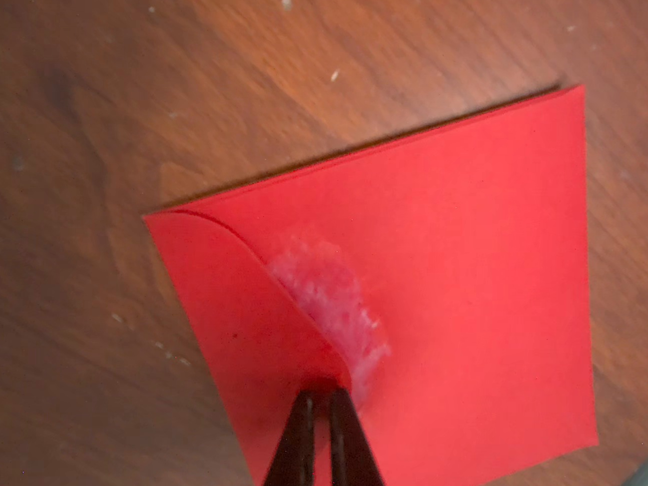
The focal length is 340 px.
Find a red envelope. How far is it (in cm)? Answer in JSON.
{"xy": [423, 289], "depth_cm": 9.2}
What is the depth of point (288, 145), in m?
0.082
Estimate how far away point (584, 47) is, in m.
0.086
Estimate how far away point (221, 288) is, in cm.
8.5
